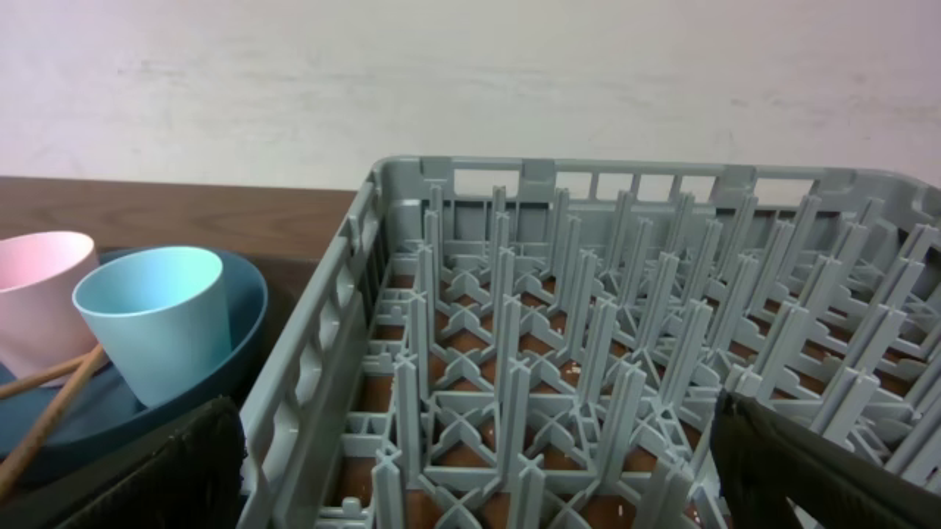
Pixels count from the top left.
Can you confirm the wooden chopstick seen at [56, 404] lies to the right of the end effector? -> No.
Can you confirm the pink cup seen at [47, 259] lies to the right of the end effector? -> No.
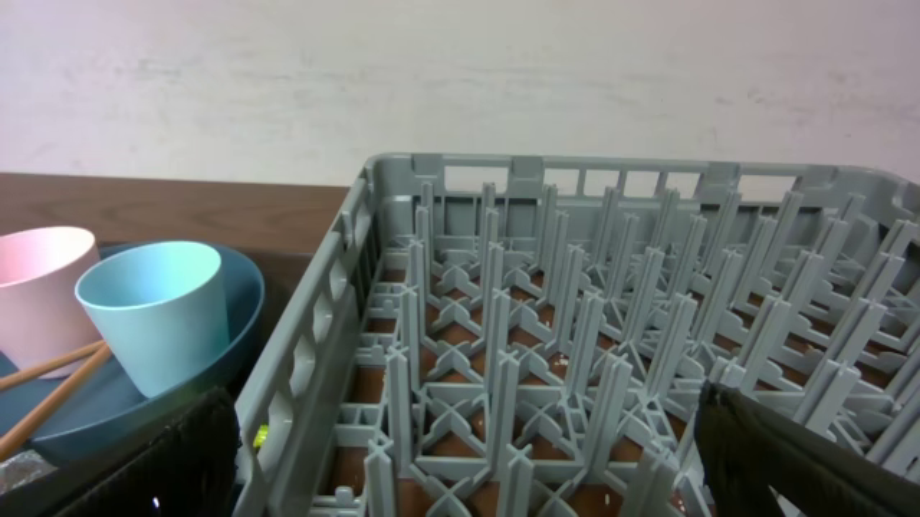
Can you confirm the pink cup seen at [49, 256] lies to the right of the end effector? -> No.
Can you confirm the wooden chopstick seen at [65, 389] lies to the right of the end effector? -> No.
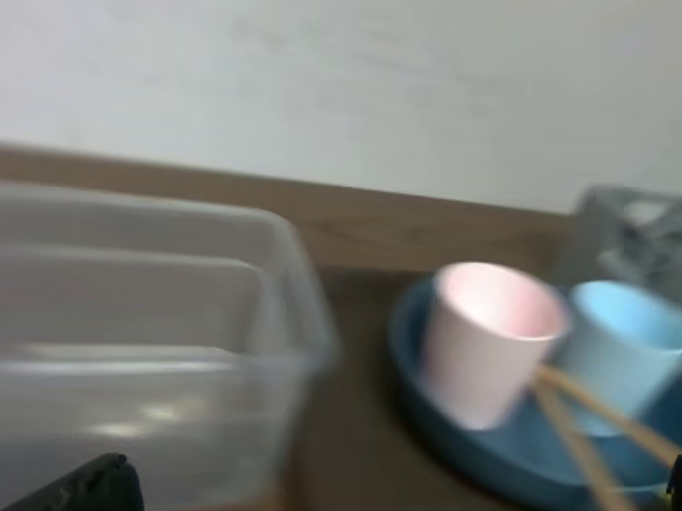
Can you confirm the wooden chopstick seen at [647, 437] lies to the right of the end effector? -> Yes.
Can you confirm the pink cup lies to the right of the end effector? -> Yes.
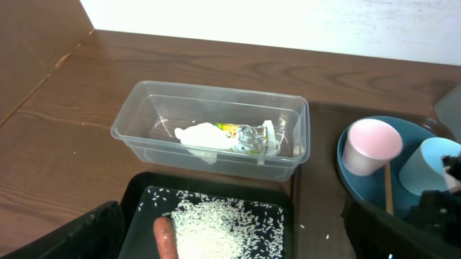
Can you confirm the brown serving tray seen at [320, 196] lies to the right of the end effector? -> Yes.
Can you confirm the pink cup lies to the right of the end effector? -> Yes.
